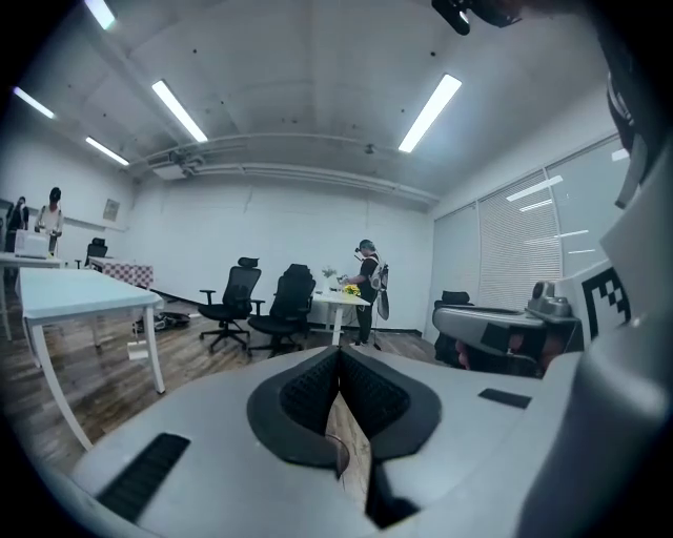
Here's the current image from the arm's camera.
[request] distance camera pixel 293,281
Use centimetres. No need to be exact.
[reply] 203 centimetres from the camera.
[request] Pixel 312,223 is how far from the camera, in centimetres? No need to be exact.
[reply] Roughly 287 centimetres from the viewpoint.
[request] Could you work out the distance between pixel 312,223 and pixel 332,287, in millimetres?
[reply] Around 1245 millimetres.
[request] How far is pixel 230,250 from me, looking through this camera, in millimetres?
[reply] Estimated at 2701 millimetres.
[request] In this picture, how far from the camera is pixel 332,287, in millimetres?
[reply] The depth is 2650 millimetres.
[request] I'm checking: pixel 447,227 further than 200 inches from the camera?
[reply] No
